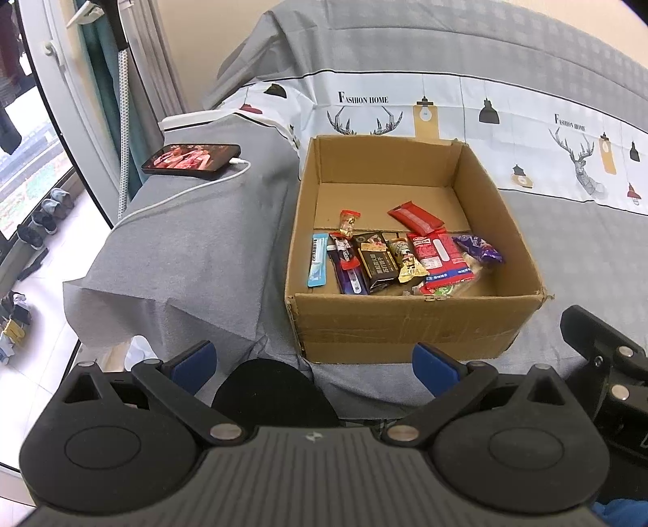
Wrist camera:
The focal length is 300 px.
- What's the straight distance from the light blue stick at (x=316, y=260) over to the point at (x=273, y=307)? Round it. Use a full sentence.
- A straight line from the light blue stick at (x=316, y=260) to the point at (x=273, y=307) would be 9 centimeters long.
- How far back from the lens is the phone at (x=192, y=160)? Round it. Use a full sentence.
- From the lens, the phone at (x=192, y=160) is about 39 centimeters away.
- I'd like to know which is nearer the camera: the open cardboard box at (x=404, y=328) or the light blue stick at (x=316, y=260). Use a full sentence.
- In the depth comparison of the open cardboard box at (x=404, y=328) and the light blue stick at (x=316, y=260), the closer one is the open cardboard box.
- How far off is the red packet at (x=435, y=253) from the open cardboard box at (x=404, y=328)? Round it. Use a full sentence.
- The distance separating the open cardboard box at (x=404, y=328) and the red packet at (x=435, y=253) is roughly 14 centimeters.
- Does the black bar at (x=376, y=264) appear deeper in the image than the red bar at (x=414, y=218)? (Y/N)
- N.
